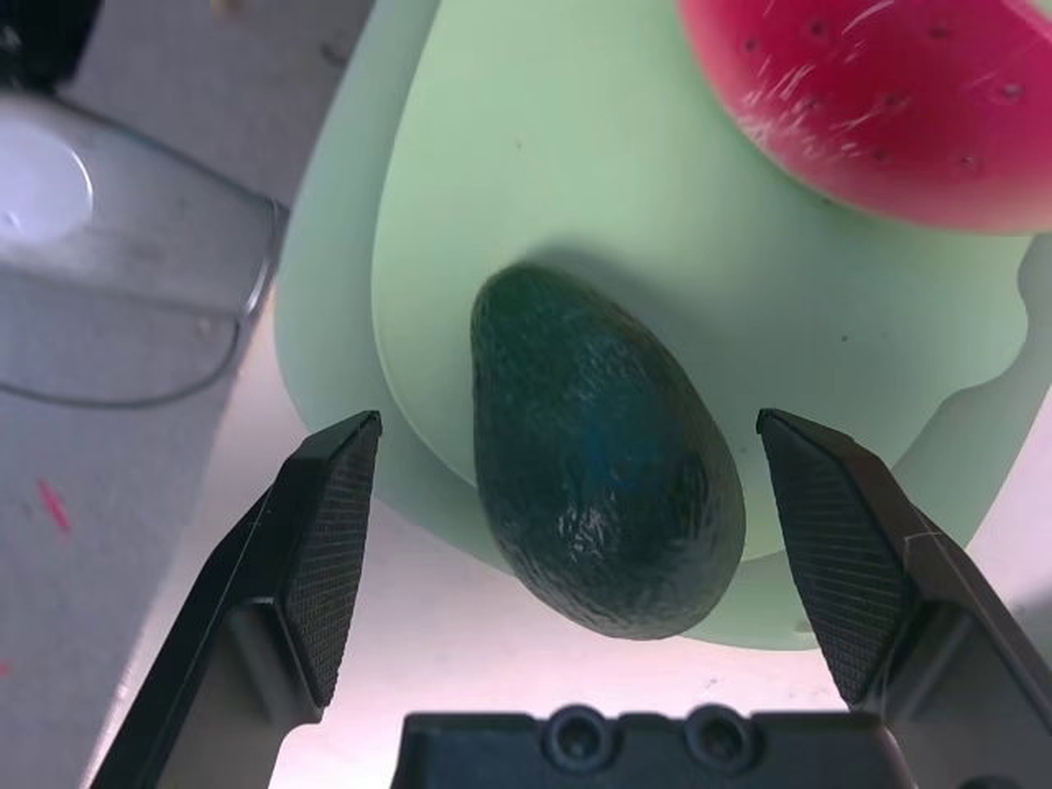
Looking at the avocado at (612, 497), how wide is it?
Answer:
about 2.1 inches
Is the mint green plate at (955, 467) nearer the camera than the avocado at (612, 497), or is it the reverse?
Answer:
the avocado
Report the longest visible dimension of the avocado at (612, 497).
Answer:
about 3.5 inches
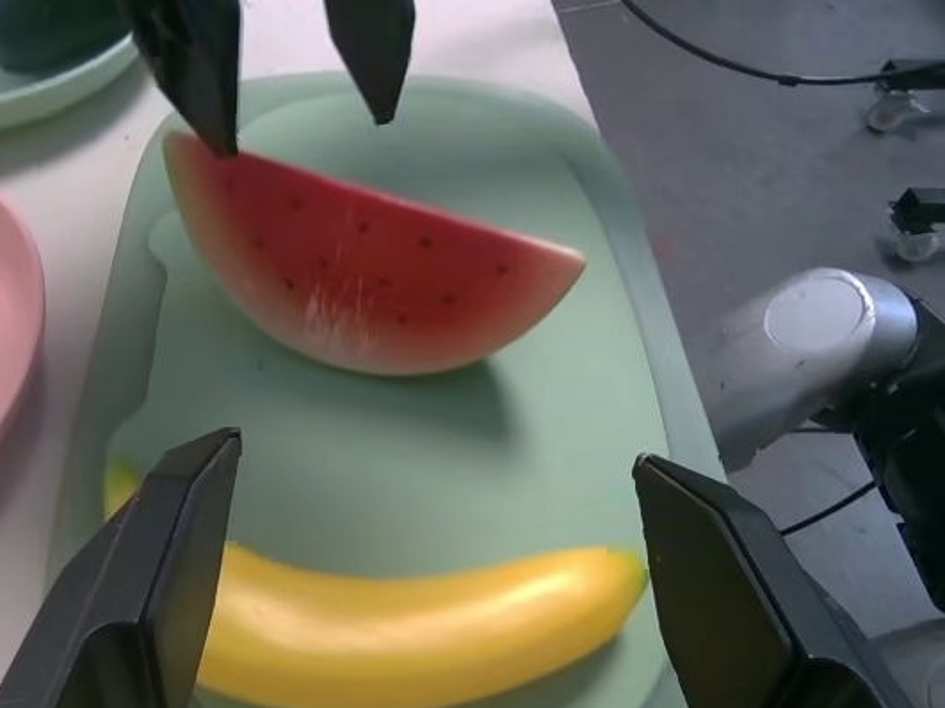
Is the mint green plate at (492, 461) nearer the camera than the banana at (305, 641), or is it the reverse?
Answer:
the banana
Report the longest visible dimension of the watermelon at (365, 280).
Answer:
about 4.6 inches
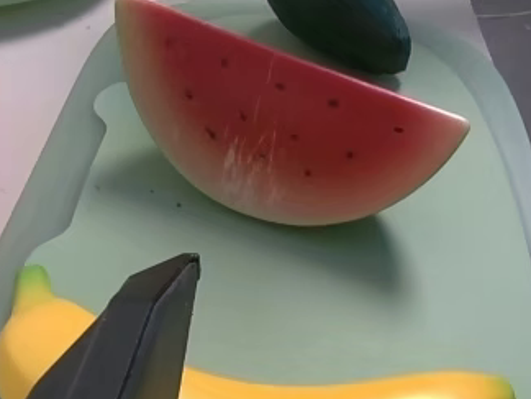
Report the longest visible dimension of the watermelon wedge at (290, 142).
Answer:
about 4.6 inches
